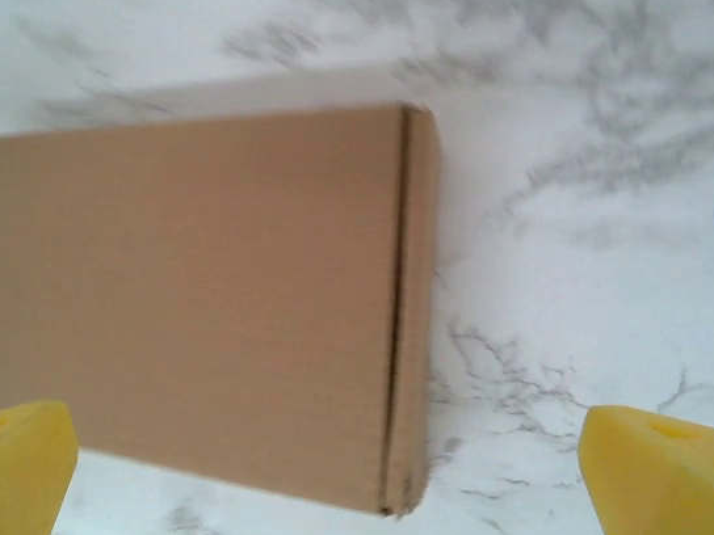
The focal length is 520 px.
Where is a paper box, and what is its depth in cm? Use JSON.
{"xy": [194, 291], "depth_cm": 23.5}
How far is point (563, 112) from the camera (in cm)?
24.0
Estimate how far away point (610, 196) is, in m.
0.227
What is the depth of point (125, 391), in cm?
23.8
